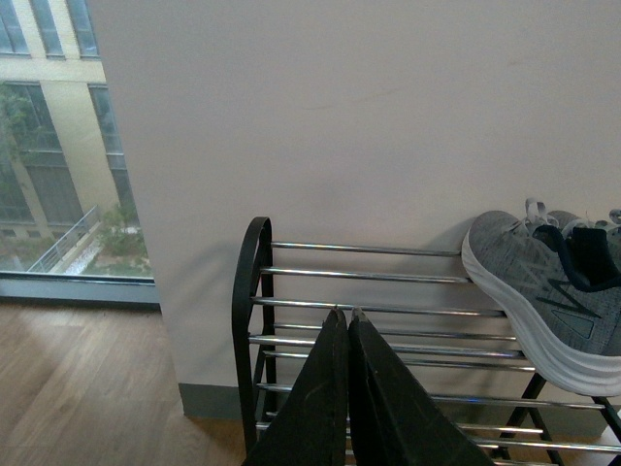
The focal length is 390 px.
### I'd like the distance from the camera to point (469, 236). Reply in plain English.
Measured from the camera, point (469, 236) is 19.0 inches away.

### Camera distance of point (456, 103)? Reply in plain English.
The estimated depth of point (456, 103) from the camera is 17.5 inches.

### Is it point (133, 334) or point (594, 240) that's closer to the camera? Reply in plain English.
Looking at point (133, 334) and point (594, 240), what sits nearer the lens is point (594, 240).

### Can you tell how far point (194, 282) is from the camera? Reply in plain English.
The distance from the camera to point (194, 282) comes out to 23.5 inches.

